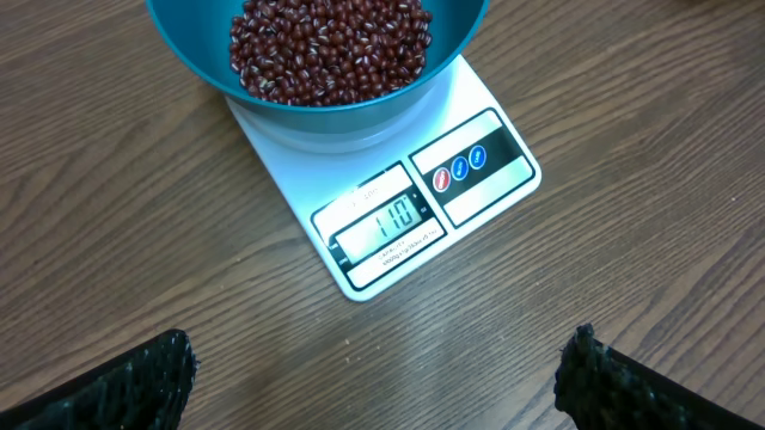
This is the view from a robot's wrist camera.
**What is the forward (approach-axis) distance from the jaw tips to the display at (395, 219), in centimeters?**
Approximately 14.5 centimeters.

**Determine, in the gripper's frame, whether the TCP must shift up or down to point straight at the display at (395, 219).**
Down.

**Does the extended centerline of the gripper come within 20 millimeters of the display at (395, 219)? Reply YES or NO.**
NO.

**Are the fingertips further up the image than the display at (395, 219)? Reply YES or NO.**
NO.

